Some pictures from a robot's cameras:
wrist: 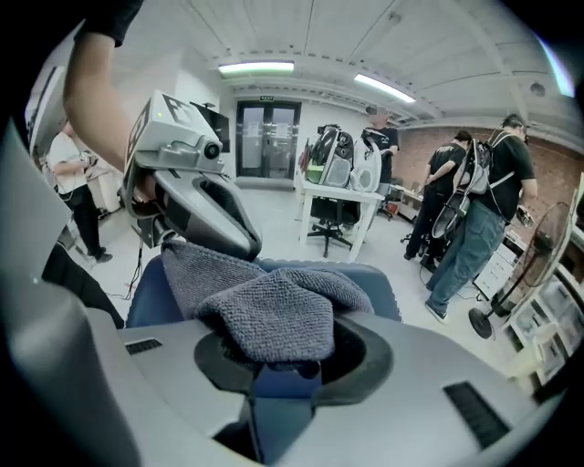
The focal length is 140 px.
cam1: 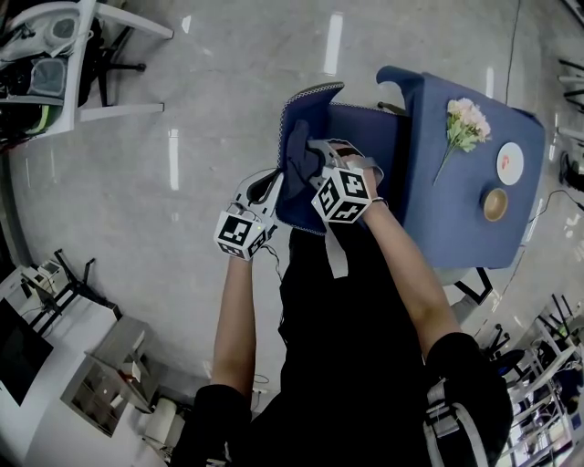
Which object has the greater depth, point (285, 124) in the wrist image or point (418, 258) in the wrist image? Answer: point (285, 124) in the wrist image
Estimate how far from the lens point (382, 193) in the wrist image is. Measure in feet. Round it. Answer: 5 feet
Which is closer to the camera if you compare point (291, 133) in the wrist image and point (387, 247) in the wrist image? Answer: point (387, 247) in the wrist image
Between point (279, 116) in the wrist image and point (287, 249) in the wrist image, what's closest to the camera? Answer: point (287, 249) in the wrist image
